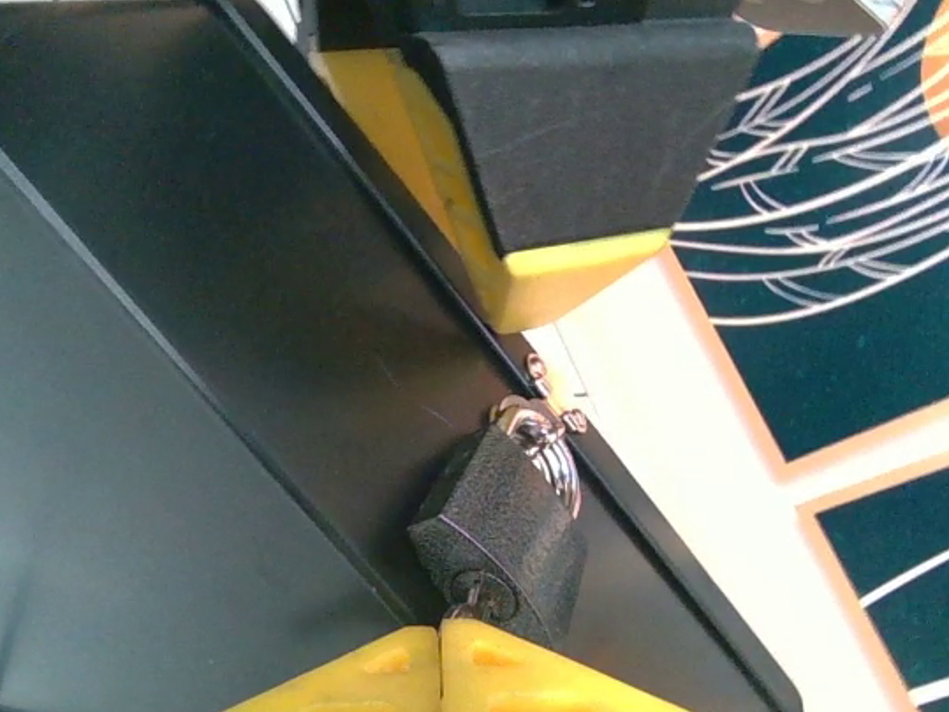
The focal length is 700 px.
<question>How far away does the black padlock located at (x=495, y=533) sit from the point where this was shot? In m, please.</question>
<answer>0.106 m</answer>
